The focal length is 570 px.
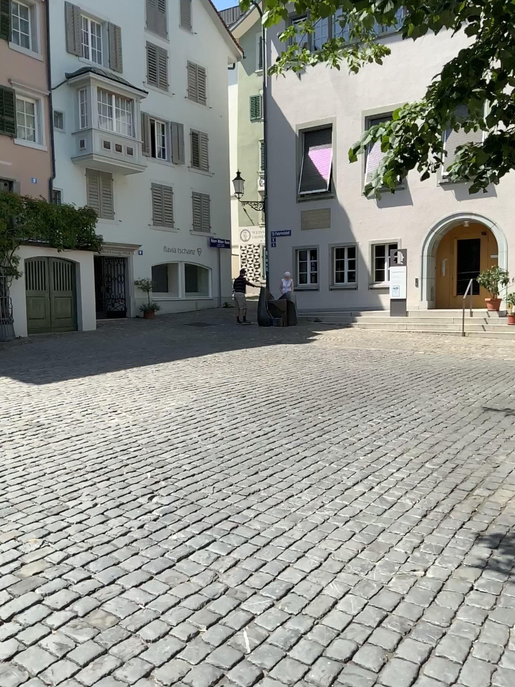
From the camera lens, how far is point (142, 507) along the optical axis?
395 cm

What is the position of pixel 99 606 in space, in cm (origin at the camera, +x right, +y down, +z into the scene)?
(-76, 126, 272)

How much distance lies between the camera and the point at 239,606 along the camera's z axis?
2.69 meters

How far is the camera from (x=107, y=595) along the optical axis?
9.24 feet

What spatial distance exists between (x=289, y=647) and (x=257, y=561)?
750 mm

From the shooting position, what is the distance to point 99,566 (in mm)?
3119

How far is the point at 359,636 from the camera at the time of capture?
2459 mm

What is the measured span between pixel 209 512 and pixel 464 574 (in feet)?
5.42

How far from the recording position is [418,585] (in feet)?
9.28

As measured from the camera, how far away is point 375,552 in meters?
3.17

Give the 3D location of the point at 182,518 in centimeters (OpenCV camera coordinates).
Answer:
(-50, 116, 376)

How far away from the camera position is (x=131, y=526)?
3.64 m

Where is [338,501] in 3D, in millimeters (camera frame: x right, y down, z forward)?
(546, 1103, 3936)

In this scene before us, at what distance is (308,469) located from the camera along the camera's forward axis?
15.2 ft
